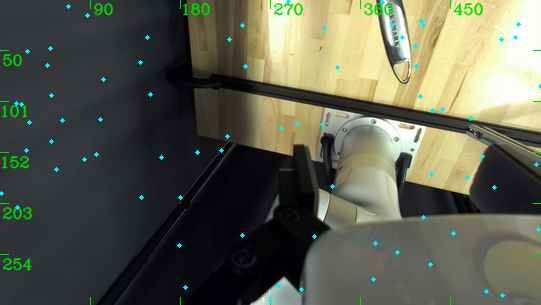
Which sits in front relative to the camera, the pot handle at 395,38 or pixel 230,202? The pot handle at 395,38
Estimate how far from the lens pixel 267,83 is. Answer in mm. Roughly 589 millimetres
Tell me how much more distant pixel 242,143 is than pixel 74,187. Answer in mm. Roughly 194 millimetres
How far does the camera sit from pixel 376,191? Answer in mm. Roughly 396 millimetres
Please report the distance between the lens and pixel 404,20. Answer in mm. Roughly 318 millimetres
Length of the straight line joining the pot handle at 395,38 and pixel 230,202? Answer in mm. Roughly 697 millimetres
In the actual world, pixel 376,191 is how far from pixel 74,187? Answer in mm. Roughly 469 millimetres
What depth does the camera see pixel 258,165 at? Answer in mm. Roughly 1057 millimetres
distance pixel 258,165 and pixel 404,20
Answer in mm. Roughly 782 millimetres
